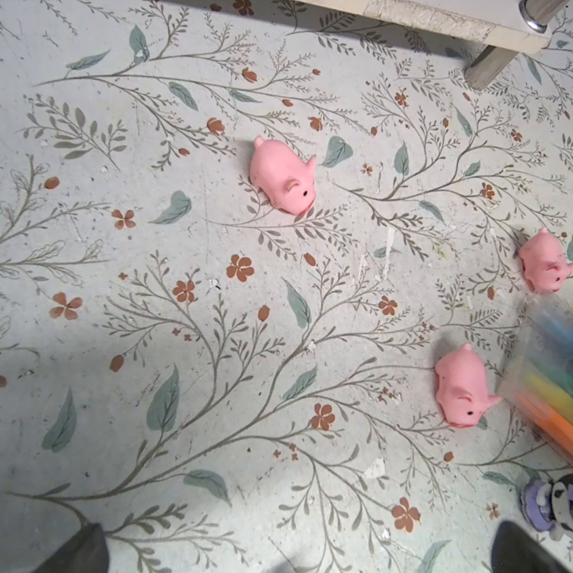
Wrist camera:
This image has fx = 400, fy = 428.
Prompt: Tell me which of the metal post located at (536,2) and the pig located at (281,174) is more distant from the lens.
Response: The metal post

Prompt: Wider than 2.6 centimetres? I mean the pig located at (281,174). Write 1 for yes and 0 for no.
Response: 1

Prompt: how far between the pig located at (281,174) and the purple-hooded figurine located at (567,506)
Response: 25.1 centimetres

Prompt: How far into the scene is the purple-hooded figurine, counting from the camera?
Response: 23.4 centimetres

